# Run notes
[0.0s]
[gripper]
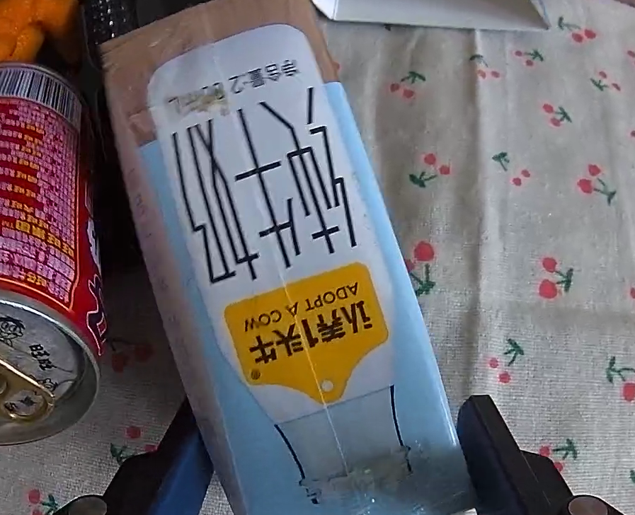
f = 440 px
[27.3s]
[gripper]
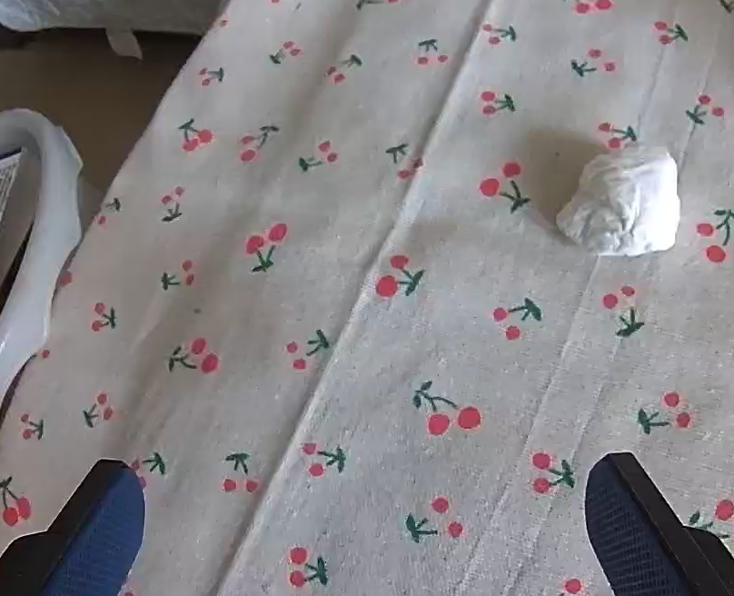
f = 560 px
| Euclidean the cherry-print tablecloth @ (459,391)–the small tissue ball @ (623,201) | 65 millimetres. |
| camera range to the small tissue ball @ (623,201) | 161 millimetres. |
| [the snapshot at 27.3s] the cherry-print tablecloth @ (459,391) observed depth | 173 millimetres. |
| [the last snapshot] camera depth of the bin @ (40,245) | 225 millimetres. |
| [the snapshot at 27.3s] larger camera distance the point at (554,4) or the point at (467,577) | The point at (554,4). |
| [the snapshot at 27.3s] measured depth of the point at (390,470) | 169 millimetres. |
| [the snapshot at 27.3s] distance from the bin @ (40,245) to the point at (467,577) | 183 millimetres. |
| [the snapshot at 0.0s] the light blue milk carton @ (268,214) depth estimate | 90 millimetres. |
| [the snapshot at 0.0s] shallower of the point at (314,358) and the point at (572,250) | The point at (314,358). |
